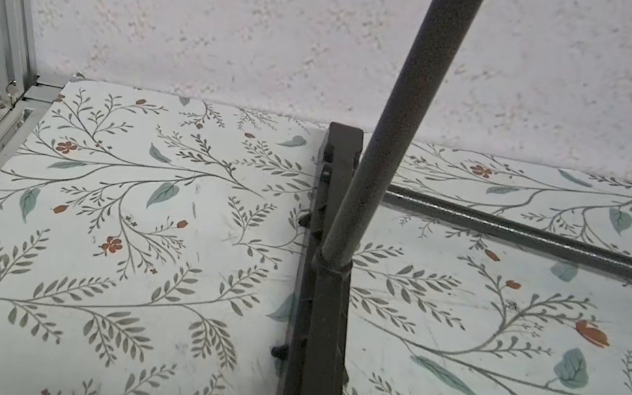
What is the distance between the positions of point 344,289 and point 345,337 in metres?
0.03

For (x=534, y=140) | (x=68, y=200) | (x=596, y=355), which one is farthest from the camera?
(x=534, y=140)

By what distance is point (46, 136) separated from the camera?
0.33 m

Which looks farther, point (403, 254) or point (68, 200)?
point (403, 254)

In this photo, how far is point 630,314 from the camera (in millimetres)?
352

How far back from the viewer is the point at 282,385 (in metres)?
0.23

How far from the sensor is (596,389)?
11.80 inches

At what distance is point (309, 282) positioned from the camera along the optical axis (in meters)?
0.27

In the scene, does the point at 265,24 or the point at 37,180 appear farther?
the point at 265,24

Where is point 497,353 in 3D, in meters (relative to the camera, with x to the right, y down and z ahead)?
(0.090, 0.080, 0.298)

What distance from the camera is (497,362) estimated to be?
11.55 inches

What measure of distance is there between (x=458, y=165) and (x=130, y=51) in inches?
12.49

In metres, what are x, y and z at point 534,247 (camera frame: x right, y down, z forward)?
(0.135, 0.031, 0.376)

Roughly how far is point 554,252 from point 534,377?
0.11m

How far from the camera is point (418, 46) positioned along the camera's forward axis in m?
0.21

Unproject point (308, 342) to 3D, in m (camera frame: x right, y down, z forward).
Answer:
(-0.006, 0.067, 0.235)

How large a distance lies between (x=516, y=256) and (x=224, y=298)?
0.662ft

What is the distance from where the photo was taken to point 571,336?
1.063 feet

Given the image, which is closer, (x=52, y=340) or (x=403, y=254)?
(x=52, y=340)

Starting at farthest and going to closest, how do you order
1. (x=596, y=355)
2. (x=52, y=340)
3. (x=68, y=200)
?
(x=596, y=355) → (x=68, y=200) → (x=52, y=340)

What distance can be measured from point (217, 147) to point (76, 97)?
143 millimetres

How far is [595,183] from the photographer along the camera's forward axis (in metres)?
0.46

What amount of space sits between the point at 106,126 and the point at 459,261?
27.7 cm
